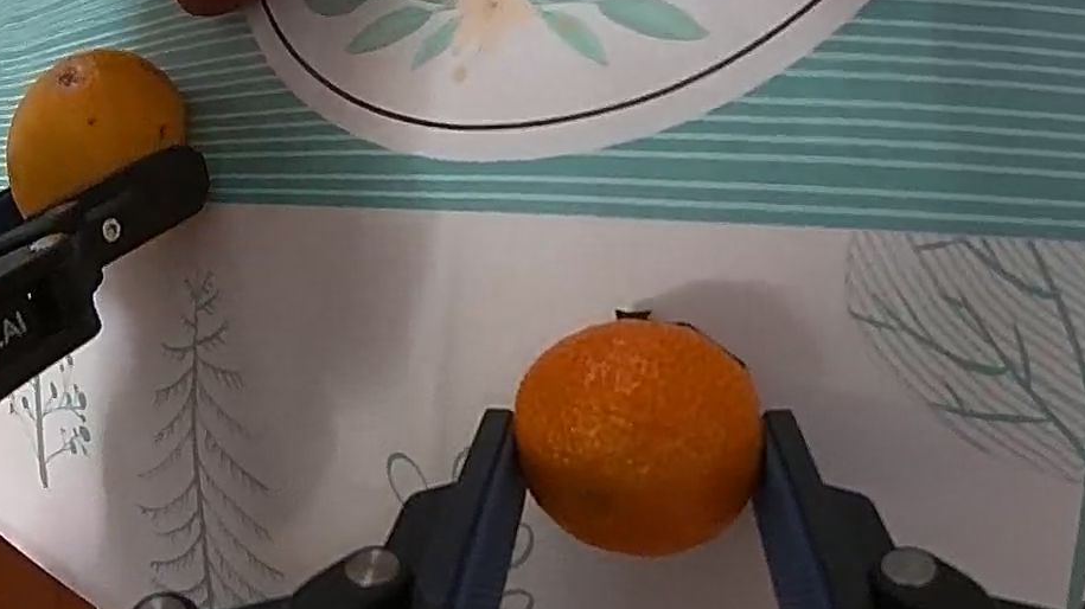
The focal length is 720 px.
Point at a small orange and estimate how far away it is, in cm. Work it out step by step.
Pixel: (637, 422)
Edge pixels: (516, 437), (763, 437)
Span in pixels = 763 − 516 = 247 px
True span ≈ 3.6 cm
Depth = focal length × true span / span in pixels = 720 × 3.6 / 247 = 10.5 cm
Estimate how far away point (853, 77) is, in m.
0.13
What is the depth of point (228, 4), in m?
0.16
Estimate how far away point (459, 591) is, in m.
0.07
